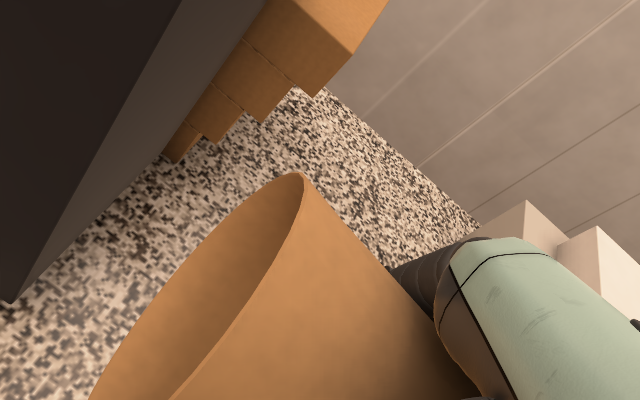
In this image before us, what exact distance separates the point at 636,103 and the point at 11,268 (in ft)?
6.302

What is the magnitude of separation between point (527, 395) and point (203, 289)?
119mm

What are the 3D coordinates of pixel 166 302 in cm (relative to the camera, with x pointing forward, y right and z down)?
(18.0, -5.0, 3.3)

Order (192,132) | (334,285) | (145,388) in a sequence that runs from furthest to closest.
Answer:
(192,132), (145,388), (334,285)

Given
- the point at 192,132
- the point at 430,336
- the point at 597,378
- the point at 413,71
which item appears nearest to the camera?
the point at 597,378

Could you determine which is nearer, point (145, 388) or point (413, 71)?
point (145, 388)

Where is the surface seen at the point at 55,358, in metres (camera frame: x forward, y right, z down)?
(0.429, -0.206, 0.123)

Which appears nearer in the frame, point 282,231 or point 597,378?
point 597,378

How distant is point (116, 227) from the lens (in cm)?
51.5

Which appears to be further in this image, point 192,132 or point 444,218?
point 444,218

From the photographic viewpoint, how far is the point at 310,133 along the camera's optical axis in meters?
0.757

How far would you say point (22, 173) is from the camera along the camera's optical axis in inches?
12.49

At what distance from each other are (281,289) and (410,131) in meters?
2.084

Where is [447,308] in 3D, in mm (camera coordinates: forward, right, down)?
(124, 29, 24)

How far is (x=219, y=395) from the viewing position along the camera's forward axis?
102mm

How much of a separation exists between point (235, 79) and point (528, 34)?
60.71 inches

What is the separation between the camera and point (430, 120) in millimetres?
2083

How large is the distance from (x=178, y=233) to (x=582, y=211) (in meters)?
1.935

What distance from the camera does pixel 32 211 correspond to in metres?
0.338

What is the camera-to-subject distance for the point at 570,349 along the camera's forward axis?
9.0cm

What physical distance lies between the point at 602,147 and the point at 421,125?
635 mm

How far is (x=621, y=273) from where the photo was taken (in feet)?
2.162

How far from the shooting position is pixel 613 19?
167.2 cm
